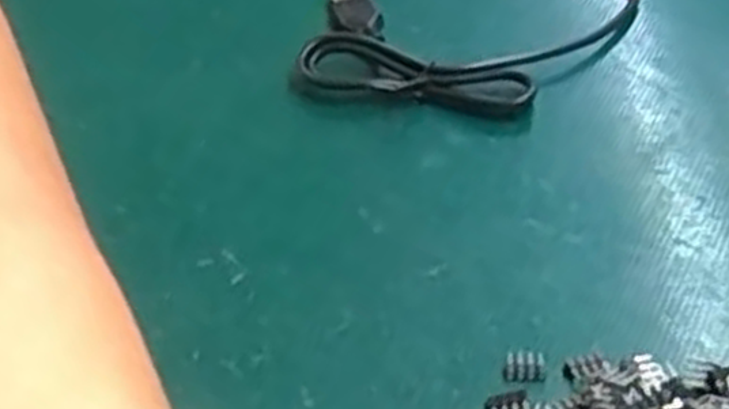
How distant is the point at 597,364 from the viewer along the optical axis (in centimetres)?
26.4

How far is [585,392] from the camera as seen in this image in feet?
0.848

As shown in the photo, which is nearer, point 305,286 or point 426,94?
point 305,286

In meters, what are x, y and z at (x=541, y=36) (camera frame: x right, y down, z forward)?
(0.059, -0.056, 0.355)

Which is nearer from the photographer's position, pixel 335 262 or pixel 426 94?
pixel 335 262

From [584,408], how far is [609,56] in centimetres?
14.4

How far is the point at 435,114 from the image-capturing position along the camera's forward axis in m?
0.340

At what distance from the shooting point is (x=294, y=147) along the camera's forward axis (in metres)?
0.337

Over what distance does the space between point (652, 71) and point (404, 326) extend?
0.133 m

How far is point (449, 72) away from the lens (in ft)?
1.119

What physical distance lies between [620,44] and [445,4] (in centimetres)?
6.3

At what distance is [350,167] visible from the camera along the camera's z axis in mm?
327

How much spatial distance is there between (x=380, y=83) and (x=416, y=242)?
0.221 feet

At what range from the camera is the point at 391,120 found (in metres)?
0.341

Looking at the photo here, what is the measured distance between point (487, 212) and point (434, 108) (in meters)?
0.047

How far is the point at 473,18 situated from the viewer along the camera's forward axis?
14.53 inches

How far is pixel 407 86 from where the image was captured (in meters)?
0.343

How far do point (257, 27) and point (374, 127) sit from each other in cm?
7.1

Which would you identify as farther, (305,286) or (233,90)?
(233,90)

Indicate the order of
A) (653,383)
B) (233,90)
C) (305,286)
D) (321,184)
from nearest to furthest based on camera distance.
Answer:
1. (653,383)
2. (305,286)
3. (321,184)
4. (233,90)

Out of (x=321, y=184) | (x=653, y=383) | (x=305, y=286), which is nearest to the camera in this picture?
(x=653, y=383)

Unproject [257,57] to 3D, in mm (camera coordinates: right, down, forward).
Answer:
(-37, -51, 368)

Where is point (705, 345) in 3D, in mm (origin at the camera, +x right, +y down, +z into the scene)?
(84, 35, 267)
